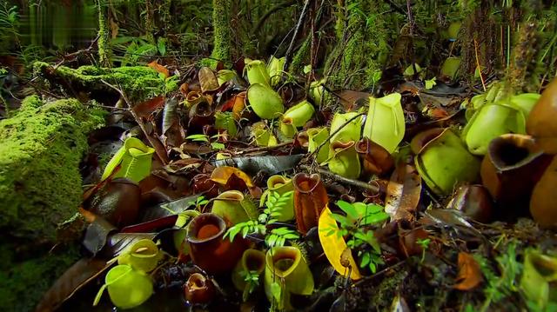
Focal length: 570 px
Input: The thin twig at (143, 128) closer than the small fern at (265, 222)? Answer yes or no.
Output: No.
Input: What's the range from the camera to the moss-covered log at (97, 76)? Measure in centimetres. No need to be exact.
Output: About 120 centimetres.
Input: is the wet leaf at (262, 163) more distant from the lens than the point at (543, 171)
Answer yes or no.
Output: Yes.
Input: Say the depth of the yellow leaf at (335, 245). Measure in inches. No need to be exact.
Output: Looks like 26 inches.
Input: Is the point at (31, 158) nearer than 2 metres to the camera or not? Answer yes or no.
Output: Yes.
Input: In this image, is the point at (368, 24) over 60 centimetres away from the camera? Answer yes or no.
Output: Yes.
